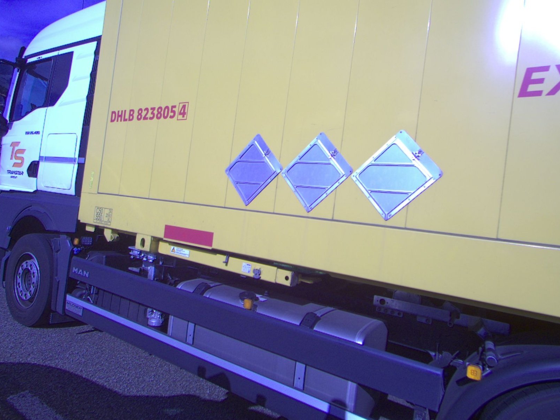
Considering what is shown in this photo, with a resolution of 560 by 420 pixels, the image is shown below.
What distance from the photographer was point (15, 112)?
4.48m

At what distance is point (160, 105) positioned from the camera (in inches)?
110

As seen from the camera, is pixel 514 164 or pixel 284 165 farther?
pixel 284 165

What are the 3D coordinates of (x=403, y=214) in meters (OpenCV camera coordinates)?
(0.65, 0.02, 1.83)

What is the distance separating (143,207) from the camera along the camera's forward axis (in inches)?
111

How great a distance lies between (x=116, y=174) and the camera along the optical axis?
304 centimetres

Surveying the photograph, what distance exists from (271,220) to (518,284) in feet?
4.31

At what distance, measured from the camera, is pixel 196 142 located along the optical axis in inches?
102

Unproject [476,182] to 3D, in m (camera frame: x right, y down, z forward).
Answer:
(0.95, -0.13, 1.69)

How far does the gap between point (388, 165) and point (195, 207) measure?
4.56 feet

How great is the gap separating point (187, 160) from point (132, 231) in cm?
79

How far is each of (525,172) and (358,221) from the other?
0.79 m

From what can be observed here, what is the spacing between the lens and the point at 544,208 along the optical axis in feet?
5.07

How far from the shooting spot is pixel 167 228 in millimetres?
2651

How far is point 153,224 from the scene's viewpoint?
8.95ft

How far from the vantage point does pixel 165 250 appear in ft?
9.00

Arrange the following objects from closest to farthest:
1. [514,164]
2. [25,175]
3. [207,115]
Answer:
[514,164] < [207,115] < [25,175]

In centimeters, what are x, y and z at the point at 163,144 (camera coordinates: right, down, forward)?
(-93, -50, 275)

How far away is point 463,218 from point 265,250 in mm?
1135

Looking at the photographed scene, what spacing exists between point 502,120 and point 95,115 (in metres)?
3.28

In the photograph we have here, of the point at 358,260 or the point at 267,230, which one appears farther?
the point at 267,230

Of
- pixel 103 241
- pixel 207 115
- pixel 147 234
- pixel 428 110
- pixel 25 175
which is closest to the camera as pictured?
pixel 428 110
